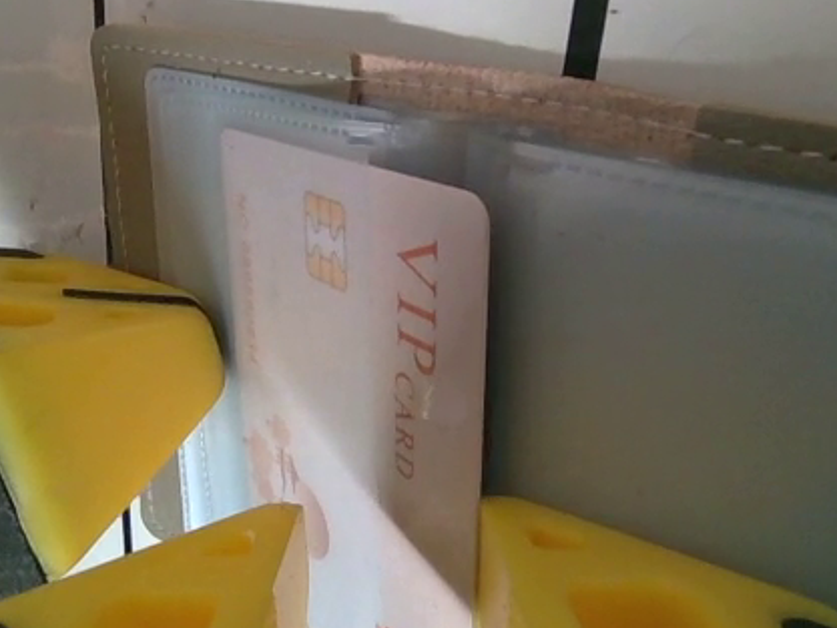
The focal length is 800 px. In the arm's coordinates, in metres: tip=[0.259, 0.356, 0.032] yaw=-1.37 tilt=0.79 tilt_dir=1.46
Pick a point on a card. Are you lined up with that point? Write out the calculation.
Card: at (358, 259)
Spot straight below the gripper: (423, 520)
Offset right in the picture: about -0.011 m
Offset up in the picture: about 0.031 m
Picture right, in the arm's axes = (cos(yaw), sin(yaw)) = (cos(-1.37), sin(-1.37)) = (0.199, -0.980)
Picture up, in the arm's axes = (-sin(yaw), cos(yaw)) = (0.980, 0.199)
Move = offset right * picture right + offset up * picture up = -0.011 * (0.199, -0.980) + 0.031 * (0.980, 0.199) = (0.028, 0.017) m
New position = tip + move = (0.259, 0.356) + (0.028, 0.017) = (0.287, 0.373) m
Length of the move = sqrt(0.028^2 + 0.017^2) = 0.033 m
Lined up (within 0.02 m)? 0.033 >= 0.02, so no
